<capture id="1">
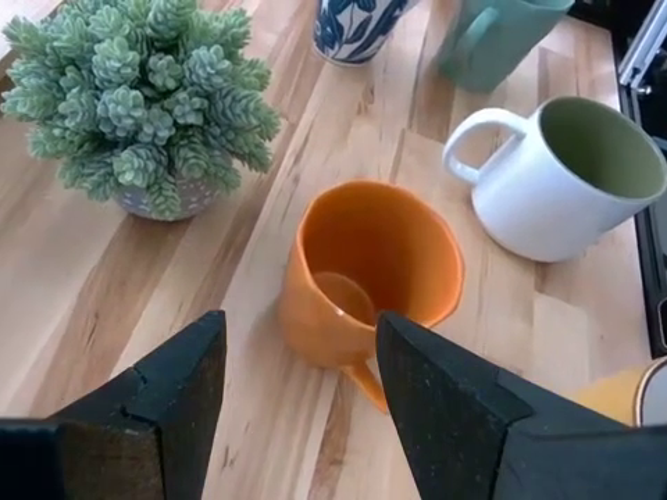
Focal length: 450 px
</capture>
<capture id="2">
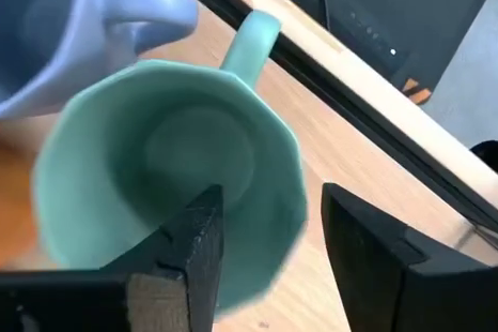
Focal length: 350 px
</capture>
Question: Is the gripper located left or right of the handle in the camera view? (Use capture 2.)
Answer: Right

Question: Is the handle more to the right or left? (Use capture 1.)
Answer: Right

